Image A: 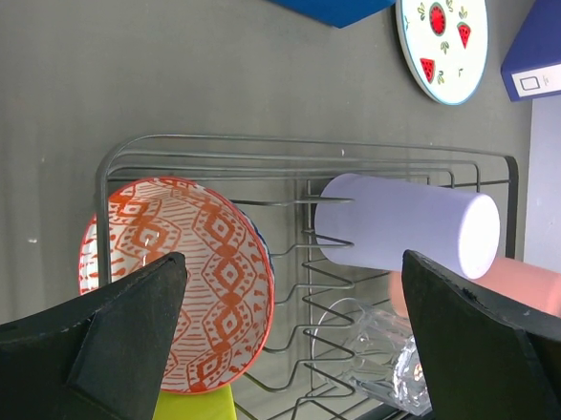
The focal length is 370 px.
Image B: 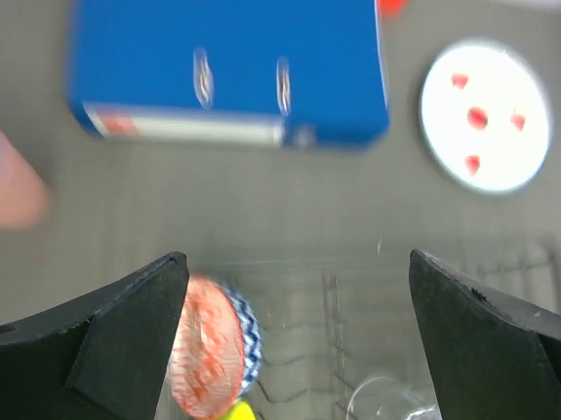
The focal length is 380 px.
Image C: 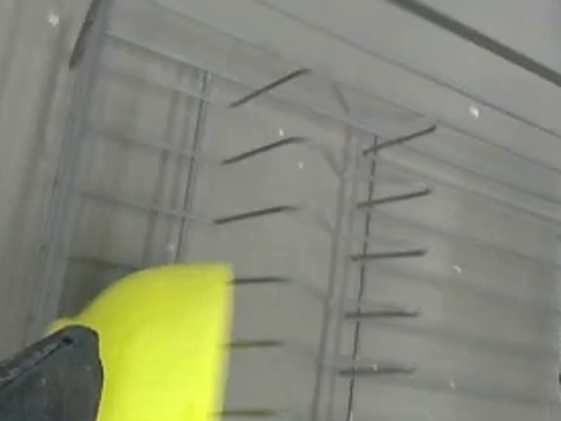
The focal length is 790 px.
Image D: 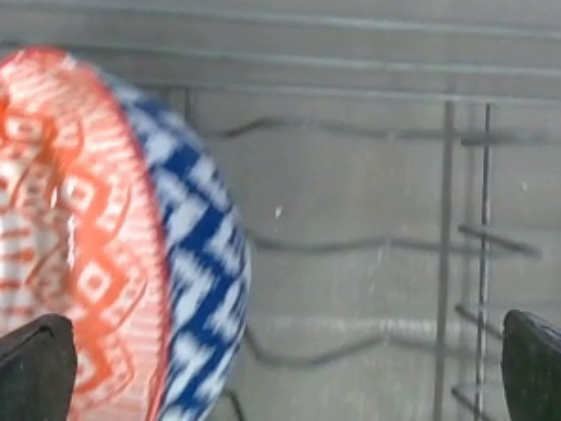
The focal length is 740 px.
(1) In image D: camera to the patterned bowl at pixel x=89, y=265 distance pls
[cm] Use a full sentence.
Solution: The scene depth at the patterned bowl at pixel x=89, y=265 is 15.7 cm.
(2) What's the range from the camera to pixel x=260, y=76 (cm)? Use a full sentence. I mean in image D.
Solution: In camera coordinates, pixel x=260, y=76 has a depth of 27.5 cm.
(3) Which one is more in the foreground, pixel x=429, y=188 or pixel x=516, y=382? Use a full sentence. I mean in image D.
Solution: Between pixel x=516, y=382 and pixel x=429, y=188, the nearer to the camera turns out to be pixel x=516, y=382.
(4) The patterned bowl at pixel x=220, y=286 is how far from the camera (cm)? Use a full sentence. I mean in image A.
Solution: Along the camera's viewing axis, the patterned bowl at pixel x=220, y=286 is 24.0 cm out.
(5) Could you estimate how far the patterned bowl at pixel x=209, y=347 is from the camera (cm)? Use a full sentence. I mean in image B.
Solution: From where the picture was taken, the patterned bowl at pixel x=209, y=347 is about 30.2 cm away.
